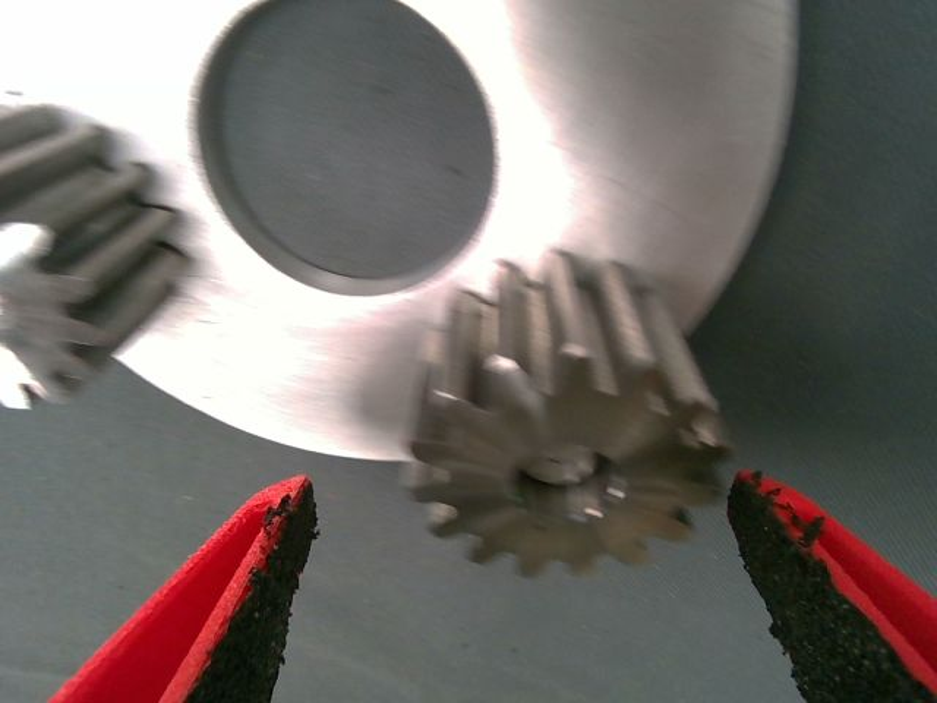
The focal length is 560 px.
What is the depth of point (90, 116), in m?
0.09
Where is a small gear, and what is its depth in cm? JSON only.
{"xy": [567, 443], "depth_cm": 8.4}
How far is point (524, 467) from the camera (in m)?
0.09
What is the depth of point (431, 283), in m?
0.10
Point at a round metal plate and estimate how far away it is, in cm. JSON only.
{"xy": [639, 110], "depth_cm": 8.6}
